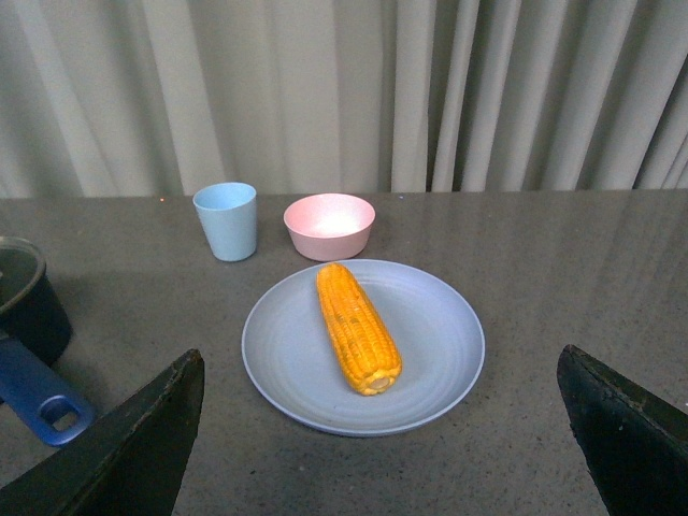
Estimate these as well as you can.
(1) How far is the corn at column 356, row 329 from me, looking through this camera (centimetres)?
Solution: About 37.4 centimeters
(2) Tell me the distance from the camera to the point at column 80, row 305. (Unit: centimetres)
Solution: About 48.2 centimeters
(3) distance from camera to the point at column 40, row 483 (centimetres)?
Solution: About 6.1 centimeters
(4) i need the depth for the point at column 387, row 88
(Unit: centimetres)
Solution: About 65.0 centimeters
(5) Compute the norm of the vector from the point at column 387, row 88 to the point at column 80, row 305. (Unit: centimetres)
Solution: About 51.1 centimeters
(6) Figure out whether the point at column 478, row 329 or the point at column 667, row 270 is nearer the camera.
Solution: The point at column 478, row 329
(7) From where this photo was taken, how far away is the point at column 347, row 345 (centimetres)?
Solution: About 36.7 centimeters
